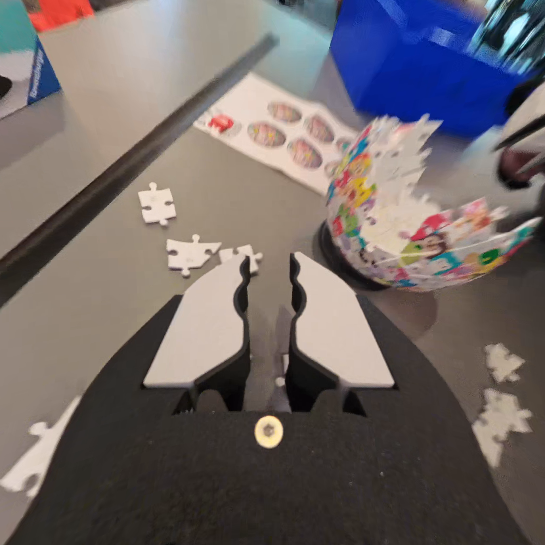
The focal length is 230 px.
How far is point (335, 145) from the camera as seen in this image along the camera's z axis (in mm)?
296

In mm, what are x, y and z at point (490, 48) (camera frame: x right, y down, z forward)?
(2838, -2912, 2971)

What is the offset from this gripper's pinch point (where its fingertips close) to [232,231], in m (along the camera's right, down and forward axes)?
(-0.033, -0.026, 0.056)

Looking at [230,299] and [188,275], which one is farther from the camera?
[188,275]

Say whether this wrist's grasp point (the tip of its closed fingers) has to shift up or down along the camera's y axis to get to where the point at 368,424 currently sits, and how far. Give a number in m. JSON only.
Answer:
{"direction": "down", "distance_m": 0.043}

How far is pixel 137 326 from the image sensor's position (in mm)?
149

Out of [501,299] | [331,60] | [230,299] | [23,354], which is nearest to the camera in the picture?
[230,299]

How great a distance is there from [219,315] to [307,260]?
5.5 centimetres

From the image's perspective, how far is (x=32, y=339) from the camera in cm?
13.1

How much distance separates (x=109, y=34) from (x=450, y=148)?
507mm

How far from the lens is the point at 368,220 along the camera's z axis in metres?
0.138

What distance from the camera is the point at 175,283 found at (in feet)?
0.547

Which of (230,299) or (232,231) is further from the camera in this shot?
(232,231)

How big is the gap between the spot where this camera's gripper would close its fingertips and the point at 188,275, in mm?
69

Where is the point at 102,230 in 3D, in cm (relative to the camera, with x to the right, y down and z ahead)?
(-12.6, -3.1, 16.9)

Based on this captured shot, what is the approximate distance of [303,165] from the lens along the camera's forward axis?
0.262 m

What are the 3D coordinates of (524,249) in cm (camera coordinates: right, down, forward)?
(34.2, -3.1, 31.0)

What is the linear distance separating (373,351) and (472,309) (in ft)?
0.789

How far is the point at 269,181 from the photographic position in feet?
0.777

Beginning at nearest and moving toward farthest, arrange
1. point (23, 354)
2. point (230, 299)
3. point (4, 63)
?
point (230, 299) < point (23, 354) < point (4, 63)

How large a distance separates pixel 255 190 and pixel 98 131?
0.147 meters

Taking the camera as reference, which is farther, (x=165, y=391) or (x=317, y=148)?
(x=317, y=148)

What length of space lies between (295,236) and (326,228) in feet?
0.114

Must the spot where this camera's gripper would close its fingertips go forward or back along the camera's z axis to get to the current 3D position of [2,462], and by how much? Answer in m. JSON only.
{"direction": "back", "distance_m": 0.034}

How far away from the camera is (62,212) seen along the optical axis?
0.166m

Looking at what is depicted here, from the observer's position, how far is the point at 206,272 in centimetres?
17.6

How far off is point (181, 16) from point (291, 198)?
345 millimetres
